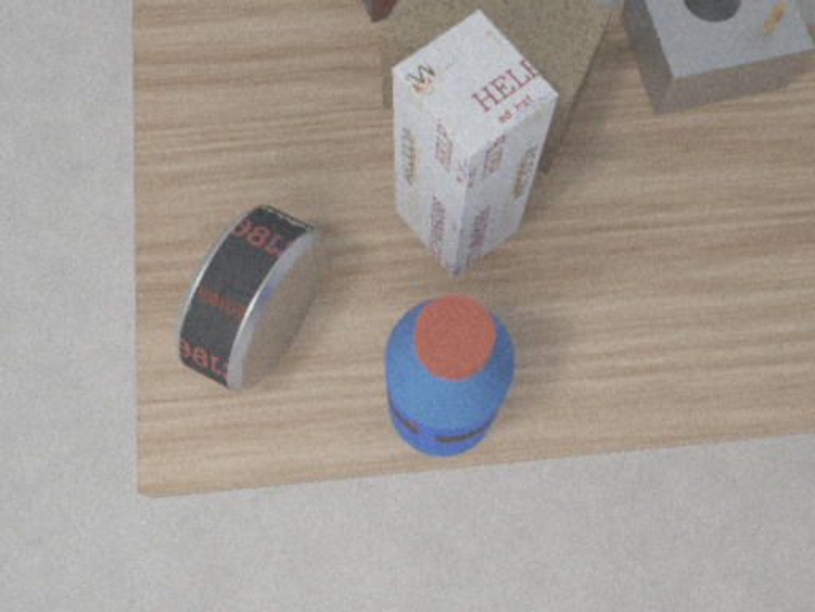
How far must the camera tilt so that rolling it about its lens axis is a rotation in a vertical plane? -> 72 degrees.
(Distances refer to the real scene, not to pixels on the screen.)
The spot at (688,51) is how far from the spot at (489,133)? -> 18 cm.
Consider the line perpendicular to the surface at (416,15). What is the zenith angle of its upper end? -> 0 degrees.
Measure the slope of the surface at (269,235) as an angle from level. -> 30 degrees.
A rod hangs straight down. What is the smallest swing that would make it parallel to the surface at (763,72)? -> 0 degrees.
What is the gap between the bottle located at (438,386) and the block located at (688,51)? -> 17 cm.
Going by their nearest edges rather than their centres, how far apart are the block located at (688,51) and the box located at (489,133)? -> 10 cm.
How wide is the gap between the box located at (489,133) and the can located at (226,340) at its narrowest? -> 5 cm.
